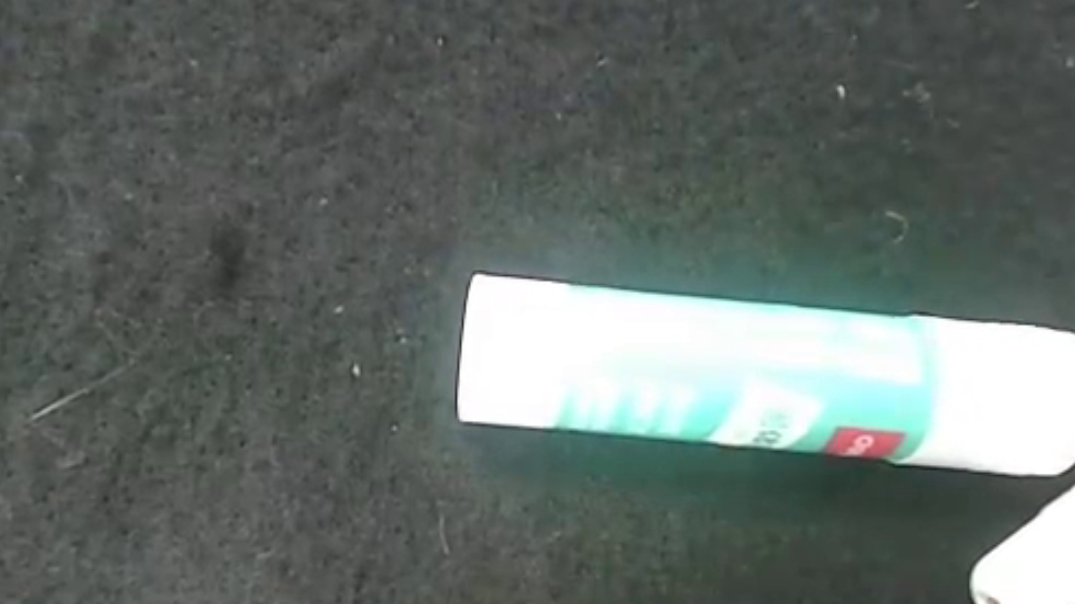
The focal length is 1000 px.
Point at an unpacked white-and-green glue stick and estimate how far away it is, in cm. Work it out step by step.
Position in the image: (768, 374)
Edges: (774, 449), (787, 306)
Size in pixels = √((787 − 774)² + (449 − 306)²) = 144 px
Physical size ≈ 1.7 cm
Distance from the camera = focal length × physical size / size in pixels = 1000 × 1.7 / 144 = 11.8 cm
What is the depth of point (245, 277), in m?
0.137
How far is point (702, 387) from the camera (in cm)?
11.6
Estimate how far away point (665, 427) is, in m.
0.120
